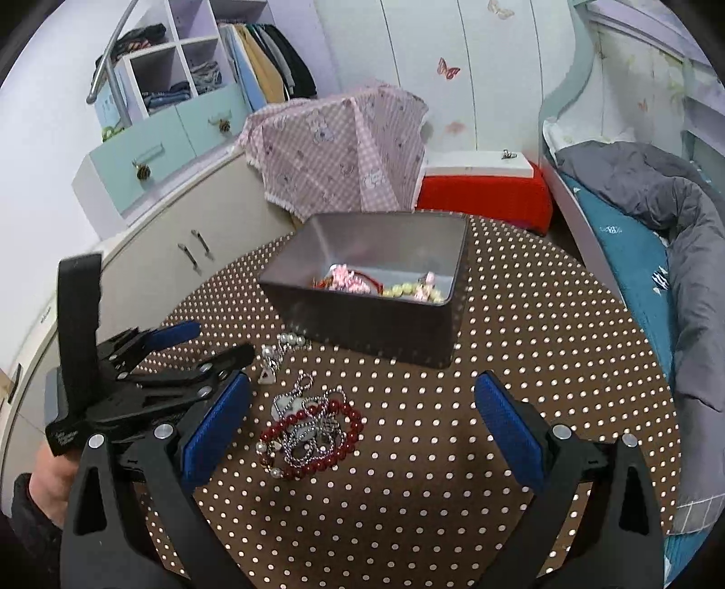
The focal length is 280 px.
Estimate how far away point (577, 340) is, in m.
0.168
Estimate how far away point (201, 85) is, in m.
0.749
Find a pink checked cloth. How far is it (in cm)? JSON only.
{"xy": [345, 152], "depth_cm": 86.9}
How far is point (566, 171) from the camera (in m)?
0.897
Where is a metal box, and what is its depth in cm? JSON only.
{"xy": [393, 248], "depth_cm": 24.6}
